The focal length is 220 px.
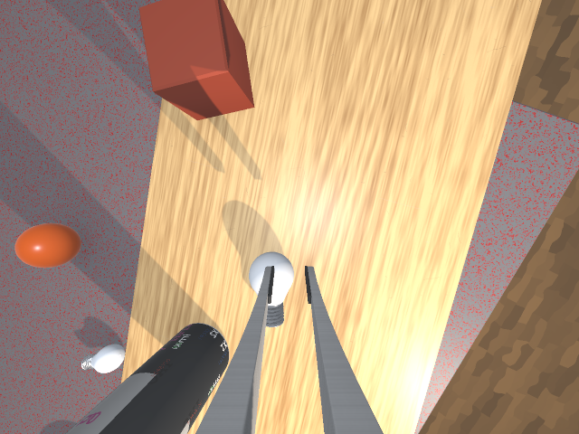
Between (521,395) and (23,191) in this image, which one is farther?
(521,395)

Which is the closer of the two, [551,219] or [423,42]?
[423,42]

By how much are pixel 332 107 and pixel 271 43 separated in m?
0.071

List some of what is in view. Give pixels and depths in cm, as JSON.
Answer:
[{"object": "cube", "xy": [196, 57], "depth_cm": 13.0}, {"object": "bulb", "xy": [280, 283], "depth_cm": 15.1}, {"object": "can", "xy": [164, 388], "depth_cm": 13.0}, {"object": "ball", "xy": [48, 245], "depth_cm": 18.1}]

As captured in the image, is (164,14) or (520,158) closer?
(164,14)

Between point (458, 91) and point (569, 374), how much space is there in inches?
59.50

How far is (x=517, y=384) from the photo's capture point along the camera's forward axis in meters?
0.951

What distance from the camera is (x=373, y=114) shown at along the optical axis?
164 mm

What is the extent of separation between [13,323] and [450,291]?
0.431 metres

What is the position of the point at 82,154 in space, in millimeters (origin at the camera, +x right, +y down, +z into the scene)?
(-197, -60, 207)

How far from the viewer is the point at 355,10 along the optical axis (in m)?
0.162

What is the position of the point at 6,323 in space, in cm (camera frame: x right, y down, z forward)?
(-30.7, 11.6, 23.6)

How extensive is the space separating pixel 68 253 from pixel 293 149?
0.718 ft

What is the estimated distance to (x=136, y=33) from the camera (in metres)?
0.191

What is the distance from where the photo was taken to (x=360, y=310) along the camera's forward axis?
175 mm

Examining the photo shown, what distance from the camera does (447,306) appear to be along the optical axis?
0.165 metres

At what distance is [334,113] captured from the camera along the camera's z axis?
0.553 feet

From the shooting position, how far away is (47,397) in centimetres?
23.4
